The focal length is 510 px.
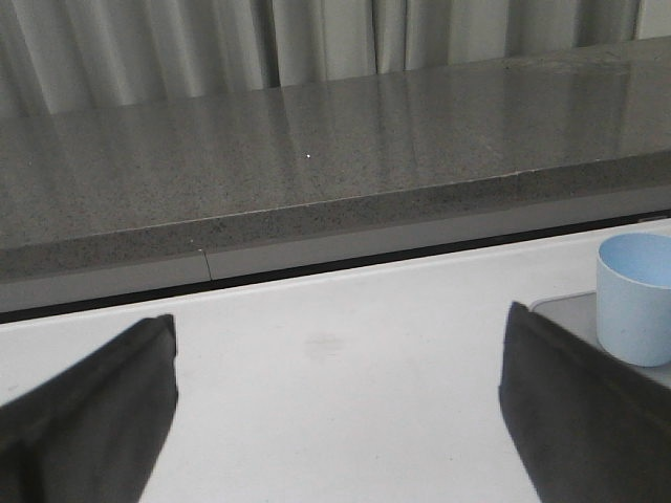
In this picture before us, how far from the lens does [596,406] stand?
7.9 centimetres

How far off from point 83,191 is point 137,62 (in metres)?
0.526

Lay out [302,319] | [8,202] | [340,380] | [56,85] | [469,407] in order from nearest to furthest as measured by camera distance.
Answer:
[469,407], [340,380], [302,319], [8,202], [56,85]

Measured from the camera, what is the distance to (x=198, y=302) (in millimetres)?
596

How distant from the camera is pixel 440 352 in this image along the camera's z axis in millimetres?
487

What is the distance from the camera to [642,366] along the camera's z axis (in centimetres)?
39.5

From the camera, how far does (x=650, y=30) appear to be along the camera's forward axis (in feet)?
3.899

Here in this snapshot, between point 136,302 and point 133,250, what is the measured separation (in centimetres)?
6.9

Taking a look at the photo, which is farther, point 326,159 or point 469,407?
point 326,159

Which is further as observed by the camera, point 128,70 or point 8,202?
point 128,70

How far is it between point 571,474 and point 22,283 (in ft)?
2.084

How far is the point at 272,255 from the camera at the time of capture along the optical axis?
1.988 ft

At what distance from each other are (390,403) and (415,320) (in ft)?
0.373

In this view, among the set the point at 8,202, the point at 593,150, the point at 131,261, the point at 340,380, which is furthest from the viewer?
the point at 8,202

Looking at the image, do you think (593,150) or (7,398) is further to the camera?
(593,150)

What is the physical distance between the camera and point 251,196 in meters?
0.612

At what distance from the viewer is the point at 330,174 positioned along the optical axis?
2.131 feet

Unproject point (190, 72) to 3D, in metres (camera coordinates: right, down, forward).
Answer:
(-0.314, -0.334, 1.111)

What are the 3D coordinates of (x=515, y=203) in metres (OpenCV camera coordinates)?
(0.214, -0.029, 0.617)

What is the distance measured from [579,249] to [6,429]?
647 mm

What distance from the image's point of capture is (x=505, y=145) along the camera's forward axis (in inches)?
26.65

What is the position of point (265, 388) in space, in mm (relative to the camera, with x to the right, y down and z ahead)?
(-64, 146, 469)

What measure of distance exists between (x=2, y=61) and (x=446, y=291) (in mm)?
1025
